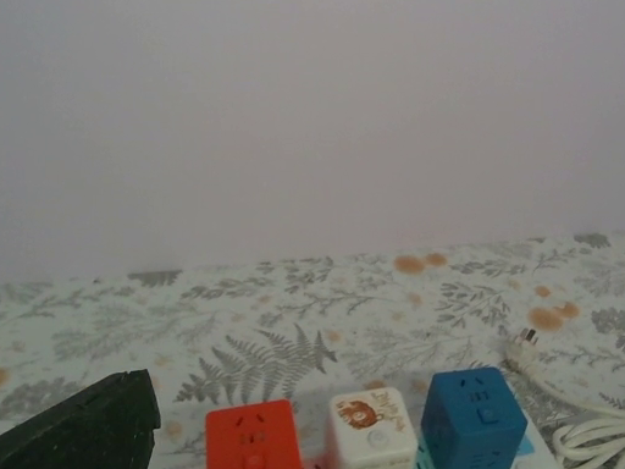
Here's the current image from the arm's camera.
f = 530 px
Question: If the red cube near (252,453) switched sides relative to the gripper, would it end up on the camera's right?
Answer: yes

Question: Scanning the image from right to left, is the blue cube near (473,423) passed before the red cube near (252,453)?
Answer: yes

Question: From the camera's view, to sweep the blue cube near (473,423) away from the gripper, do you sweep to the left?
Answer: no

